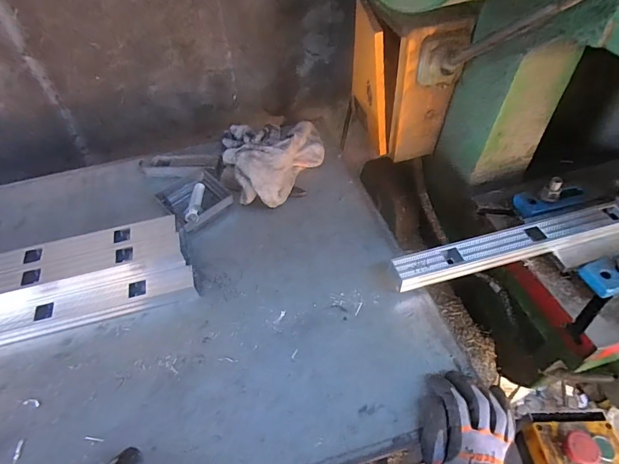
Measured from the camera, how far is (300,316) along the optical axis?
54.3cm

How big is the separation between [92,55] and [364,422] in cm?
129.3

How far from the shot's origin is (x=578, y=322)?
1.825 ft

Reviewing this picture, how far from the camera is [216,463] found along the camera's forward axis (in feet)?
1.424

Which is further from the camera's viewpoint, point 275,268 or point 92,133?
point 92,133

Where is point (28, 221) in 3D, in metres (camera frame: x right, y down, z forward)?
(-0.520, -0.019, 0.675)

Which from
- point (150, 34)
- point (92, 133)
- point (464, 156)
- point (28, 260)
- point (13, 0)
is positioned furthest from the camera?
point (92, 133)

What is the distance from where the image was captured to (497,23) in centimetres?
60.7

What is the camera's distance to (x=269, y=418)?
46.0cm

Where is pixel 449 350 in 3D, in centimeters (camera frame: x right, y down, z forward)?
(18.7, 15.9, 50.6)

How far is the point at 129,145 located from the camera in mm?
1394

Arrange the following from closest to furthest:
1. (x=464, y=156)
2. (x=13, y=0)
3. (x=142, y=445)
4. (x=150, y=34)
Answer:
1. (x=142, y=445)
2. (x=464, y=156)
3. (x=13, y=0)
4. (x=150, y=34)

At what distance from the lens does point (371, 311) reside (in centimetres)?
54.9

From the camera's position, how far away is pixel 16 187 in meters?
0.702

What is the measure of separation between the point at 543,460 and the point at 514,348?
33.6 cm

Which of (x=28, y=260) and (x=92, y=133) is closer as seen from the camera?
(x=28, y=260)

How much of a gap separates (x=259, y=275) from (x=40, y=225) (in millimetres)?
439

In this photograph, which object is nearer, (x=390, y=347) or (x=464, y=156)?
(x=390, y=347)

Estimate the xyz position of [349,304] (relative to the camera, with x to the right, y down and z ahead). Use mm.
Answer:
(59, 108, 557)

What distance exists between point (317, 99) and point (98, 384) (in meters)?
1.286

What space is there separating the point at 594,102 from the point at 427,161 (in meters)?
0.392

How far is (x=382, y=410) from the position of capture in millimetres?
462

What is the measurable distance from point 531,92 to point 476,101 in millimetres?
91
